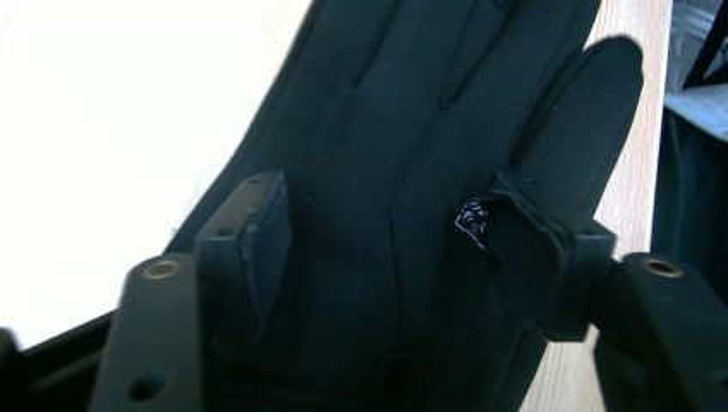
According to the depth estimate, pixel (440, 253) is 0.10 m from the camera.
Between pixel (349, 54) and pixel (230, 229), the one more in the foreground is pixel (230, 229).
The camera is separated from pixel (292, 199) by 0.10 m.
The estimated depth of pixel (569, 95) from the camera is 0.10 m.
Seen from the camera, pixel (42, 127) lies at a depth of 0.11 m.
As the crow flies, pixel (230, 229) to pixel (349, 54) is 0.06 m.
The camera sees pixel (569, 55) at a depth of 0.11 m.
